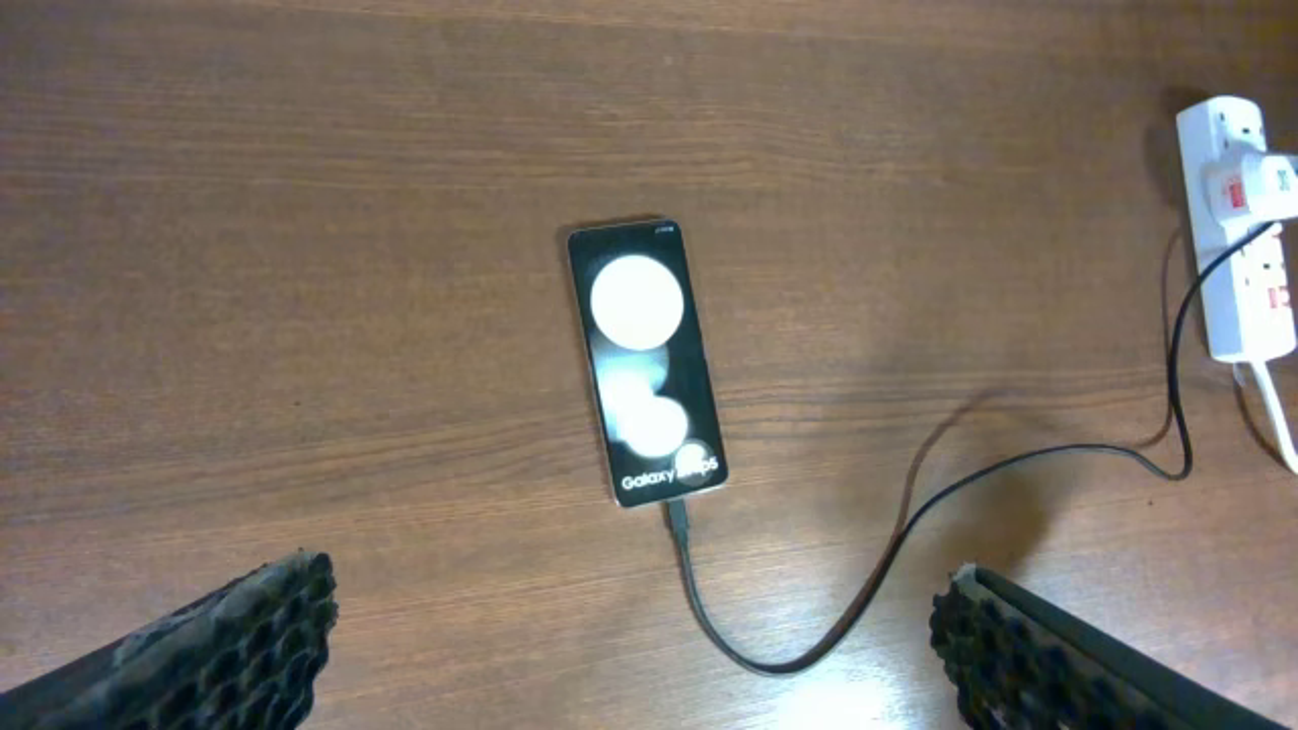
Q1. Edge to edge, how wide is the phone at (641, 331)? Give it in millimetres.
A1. About 70 mm.

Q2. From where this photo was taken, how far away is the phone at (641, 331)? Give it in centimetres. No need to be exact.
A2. About 40 cm.

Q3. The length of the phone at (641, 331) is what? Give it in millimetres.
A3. About 165 mm.

